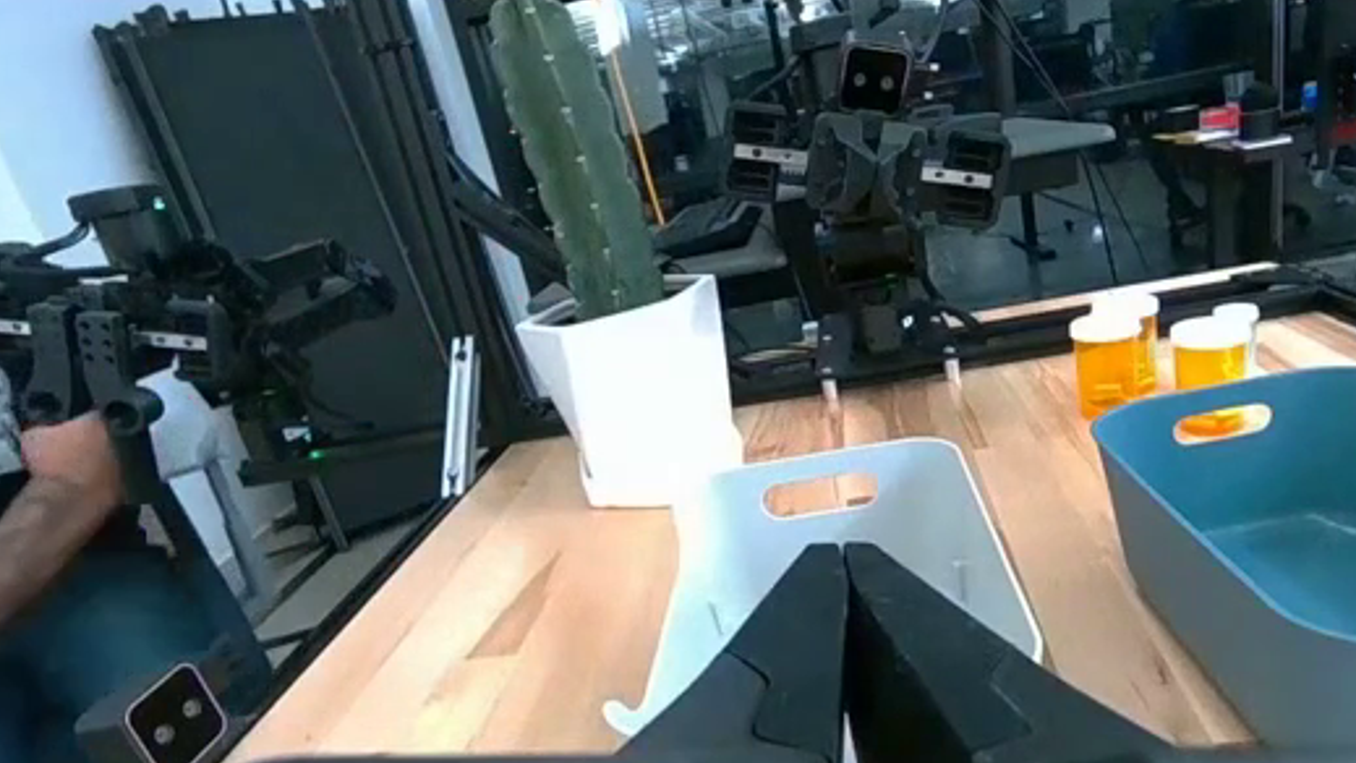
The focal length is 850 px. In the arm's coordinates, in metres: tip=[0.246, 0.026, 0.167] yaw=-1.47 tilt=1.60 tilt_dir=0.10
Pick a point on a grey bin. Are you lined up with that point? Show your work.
Grey bin: at (939, 542)
Going straight down, the gripper lands: below the image
Offset right in the image ~ 0.042 m
Offset up in the image ~ 0.268 m
Image right, in the arm's axes = (cos(yaw), sin(yaw)) = (cos(-1.47), sin(-1.47)) = (0.101, -0.995)
Image up, in the arm's axes = (-sin(yaw), cos(yaw)) = (0.995, 0.101)
Move = offset right * image right + offset up * image up = 0.042 * (0.101, -0.995) + 0.268 * (0.995, 0.101) = (0.271, -0.015) m
Goal = tip + move = (0.246, 0.026) + (0.271, -0.015) = (0.517, 0.011) m
Distance to move = sqrt(0.271**2 + (-0.015)**2) = 0.271 m
Lined up (within 0.02 m)? 0.271 >= 0.02, so no
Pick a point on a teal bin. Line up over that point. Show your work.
Teal bin: at (1354, 547)
Going straight down, the gripper lands: below the image
Offset right in the image ~ 0.232 m
Offset up in the image ~ 0.259 m
Image right, in the arm's axes = (cos(yaw), sin(yaw)) = (cos(-1.47), sin(-1.47)) = (0.101, -0.995)
Image up, in the arm's axes = (-sin(yaw), cos(yaw)) = (0.995, 0.101)
Move = offset right * image right + offset up * image up = 0.232 * (0.101, -0.995) + 0.259 * (0.995, 0.101) = (0.281, -0.205) m
Goal = tip + move = (0.246, 0.026) + (0.281, -0.205) = (0.527, -0.179) m
Distance to move = sqrt(0.281**2 + (-0.205)**2) = 0.348 m
Already lined up (within 0.02 m)? 0.348 >= 0.02, so no
